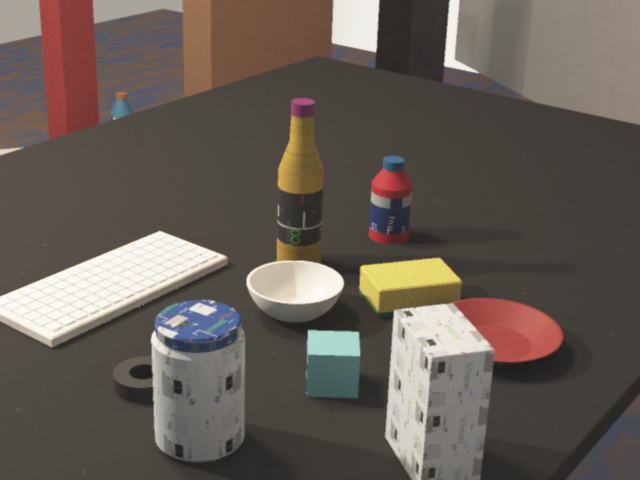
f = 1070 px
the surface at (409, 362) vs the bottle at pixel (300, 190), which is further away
the bottle at pixel (300, 190)
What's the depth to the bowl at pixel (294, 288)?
138 cm
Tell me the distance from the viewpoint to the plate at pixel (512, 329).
131 cm
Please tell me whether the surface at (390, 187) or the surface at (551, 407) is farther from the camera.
the surface at (390, 187)
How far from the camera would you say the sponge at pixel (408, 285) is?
133 cm
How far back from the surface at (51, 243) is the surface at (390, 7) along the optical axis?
273 cm
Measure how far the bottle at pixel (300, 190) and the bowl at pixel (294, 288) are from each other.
13 cm
